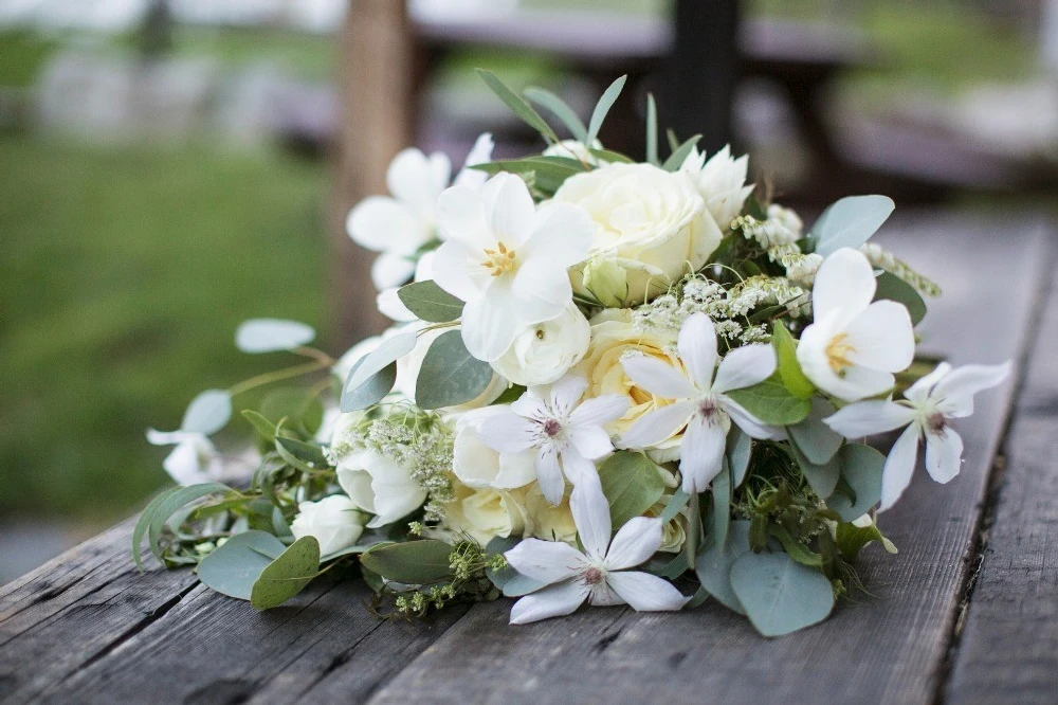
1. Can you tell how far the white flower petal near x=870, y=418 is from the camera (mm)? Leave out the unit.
628
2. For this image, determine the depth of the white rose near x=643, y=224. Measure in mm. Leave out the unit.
692
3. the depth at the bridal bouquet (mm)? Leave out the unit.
698
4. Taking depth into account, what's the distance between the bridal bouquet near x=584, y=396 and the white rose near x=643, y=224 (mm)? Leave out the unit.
84
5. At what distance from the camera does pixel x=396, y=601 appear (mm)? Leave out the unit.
695
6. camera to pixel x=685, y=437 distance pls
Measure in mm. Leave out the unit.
648
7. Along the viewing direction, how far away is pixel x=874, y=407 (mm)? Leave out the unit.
629
